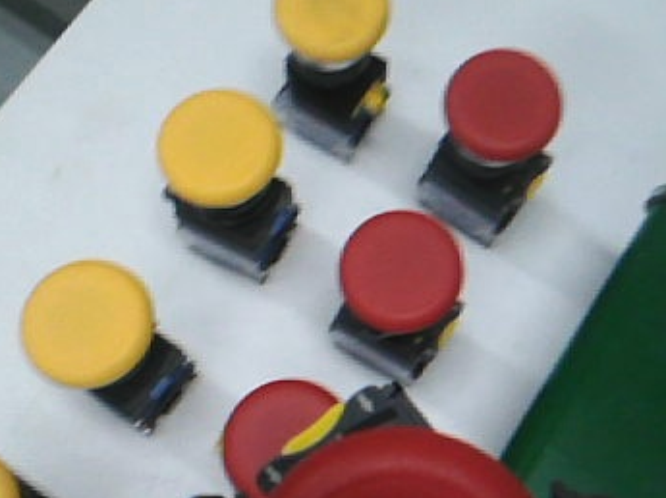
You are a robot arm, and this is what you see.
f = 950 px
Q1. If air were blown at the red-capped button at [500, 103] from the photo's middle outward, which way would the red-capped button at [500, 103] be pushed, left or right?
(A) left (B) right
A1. B

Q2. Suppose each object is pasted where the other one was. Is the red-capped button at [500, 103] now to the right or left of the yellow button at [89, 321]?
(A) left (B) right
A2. A

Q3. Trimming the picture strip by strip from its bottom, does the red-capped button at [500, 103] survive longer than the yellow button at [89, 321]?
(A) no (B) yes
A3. B

